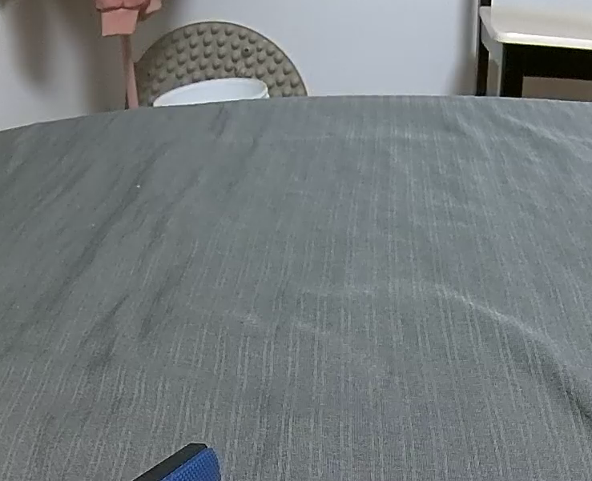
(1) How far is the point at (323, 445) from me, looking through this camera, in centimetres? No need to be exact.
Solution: About 16 centimetres
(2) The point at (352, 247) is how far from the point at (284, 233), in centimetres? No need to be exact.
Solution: About 3 centimetres
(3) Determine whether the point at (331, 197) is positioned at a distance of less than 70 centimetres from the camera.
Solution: Yes
